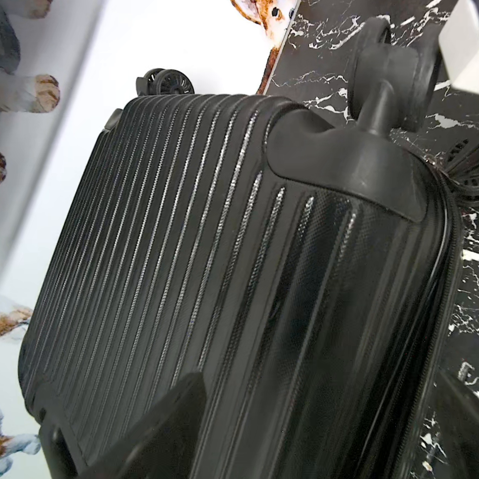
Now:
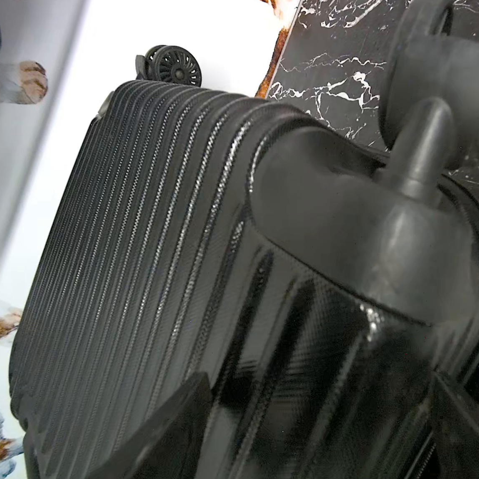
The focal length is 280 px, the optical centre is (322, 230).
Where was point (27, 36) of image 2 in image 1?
[43, 53]
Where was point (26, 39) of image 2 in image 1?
[42, 55]
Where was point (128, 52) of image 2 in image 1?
[133, 67]
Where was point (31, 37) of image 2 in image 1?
[47, 53]
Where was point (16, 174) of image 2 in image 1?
[27, 178]
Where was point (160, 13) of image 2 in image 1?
[163, 33]
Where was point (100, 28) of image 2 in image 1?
[109, 46]
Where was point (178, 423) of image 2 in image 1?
on the gripper
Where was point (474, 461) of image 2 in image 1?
on the gripper
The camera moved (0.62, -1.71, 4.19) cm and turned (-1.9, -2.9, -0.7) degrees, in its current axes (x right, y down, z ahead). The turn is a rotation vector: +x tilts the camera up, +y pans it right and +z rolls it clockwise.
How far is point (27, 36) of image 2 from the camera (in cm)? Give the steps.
Match in image 1: (43, 53)
Lens distortion: small, but non-square pixels can throw off triangulation
Depth by eye: about 31.5 cm
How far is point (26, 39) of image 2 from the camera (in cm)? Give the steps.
Match in image 1: (42, 55)
Lens distortion: small, but non-square pixels can throw off triangulation
Depth by eye: about 31.5 cm
